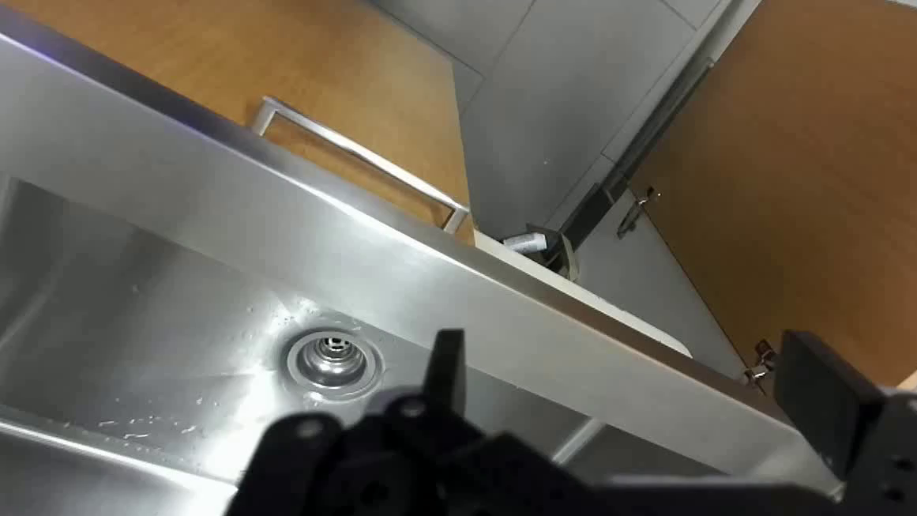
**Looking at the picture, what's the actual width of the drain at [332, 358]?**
4.7in

